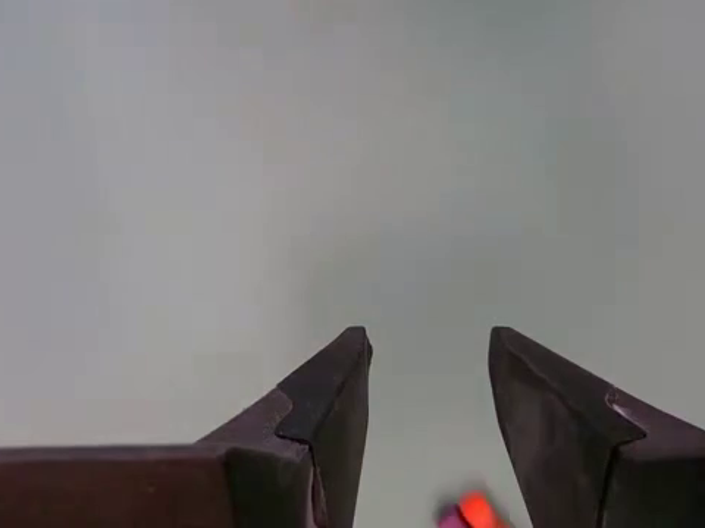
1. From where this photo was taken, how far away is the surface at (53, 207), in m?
Roughly 0.167 m from the viewpoint.
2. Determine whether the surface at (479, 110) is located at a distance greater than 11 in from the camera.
No.
